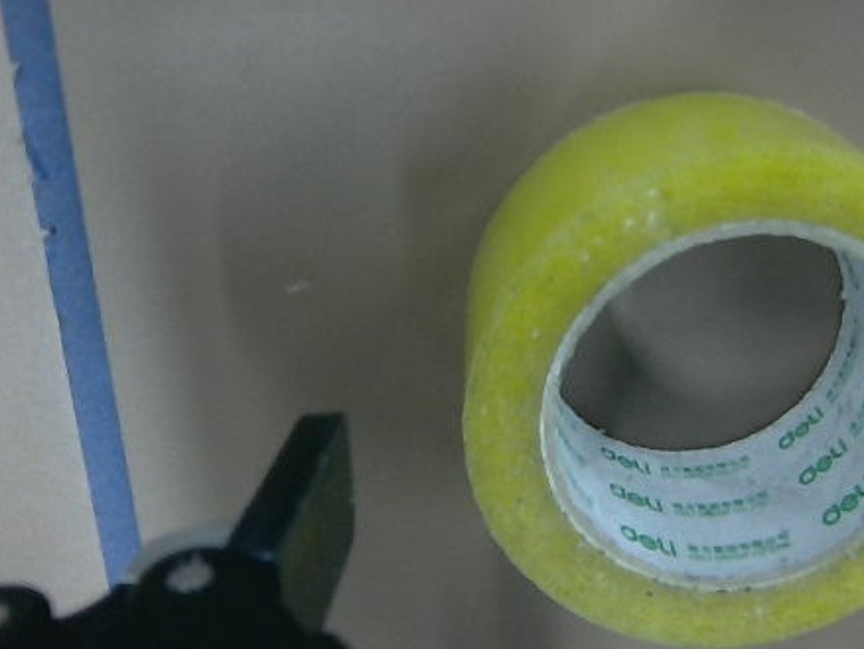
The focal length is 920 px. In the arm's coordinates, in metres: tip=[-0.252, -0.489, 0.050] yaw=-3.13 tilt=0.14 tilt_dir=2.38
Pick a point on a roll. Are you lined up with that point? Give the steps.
Roll: at (754, 539)
Spot straight below the gripper: (584, 293)
Error right in the image ≈ 0.034 m
Error up in the image ≈ -0.048 m
Image right, in the arm's axes = (cos(yaw), sin(yaw)) = (cos(-3.13), sin(-3.13)) = (-1.000, -0.012)
Image up, in the arm's axes = (-sin(yaw), cos(yaw)) = (0.012, -1.000)
Move = error right × image right + error up × image up = 0.034 × (-1.000, -0.012) + (-0.048) × (0.012, -1.000) = (-0.035, 0.048) m
Goal = tip + move = (-0.252, -0.489) + (-0.035, 0.048) = (-0.287, -0.441) m
Distance to move = √((-0.035)² + 0.048²) = 0.059 m
Lined up (within 0.02 m)? 0.059 ≥ 0.02, so no
